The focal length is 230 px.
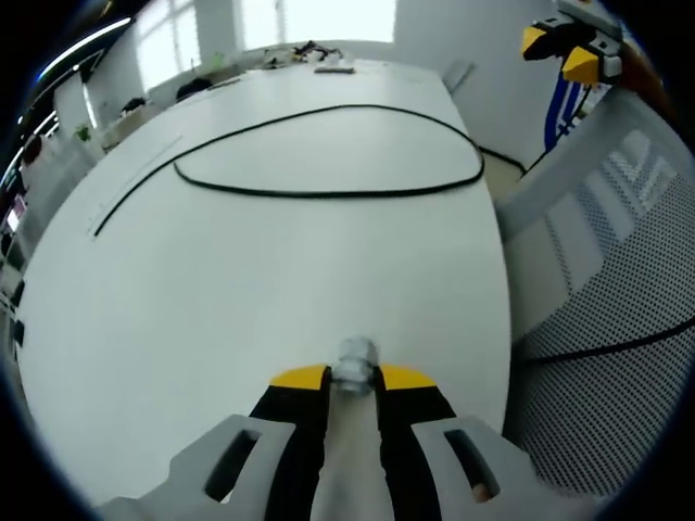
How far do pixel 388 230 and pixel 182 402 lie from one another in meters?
0.20

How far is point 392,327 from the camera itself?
13.9 centimetres

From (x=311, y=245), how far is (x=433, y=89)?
79.8 centimetres

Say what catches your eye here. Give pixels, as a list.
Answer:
- small pale grey cable gland [354, 356]

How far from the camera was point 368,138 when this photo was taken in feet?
0.94

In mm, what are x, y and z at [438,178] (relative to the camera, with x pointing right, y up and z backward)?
(99, 95, -236)

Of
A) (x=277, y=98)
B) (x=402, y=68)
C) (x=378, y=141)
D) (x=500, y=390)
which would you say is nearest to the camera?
(x=500, y=390)

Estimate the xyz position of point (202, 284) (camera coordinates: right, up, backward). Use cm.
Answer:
(-11.3, -1.7, -14.8)

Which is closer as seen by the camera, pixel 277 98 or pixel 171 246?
pixel 171 246

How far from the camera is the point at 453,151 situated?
0.28 meters

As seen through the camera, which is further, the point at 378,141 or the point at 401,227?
the point at 378,141

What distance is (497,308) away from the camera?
0.482ft

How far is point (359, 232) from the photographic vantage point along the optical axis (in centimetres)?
18.3

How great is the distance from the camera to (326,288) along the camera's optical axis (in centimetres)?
15.3

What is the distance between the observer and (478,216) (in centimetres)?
20.4

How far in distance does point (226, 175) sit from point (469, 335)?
291 millimetres

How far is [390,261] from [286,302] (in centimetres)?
8.0

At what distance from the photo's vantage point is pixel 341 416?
10.6 centimetres
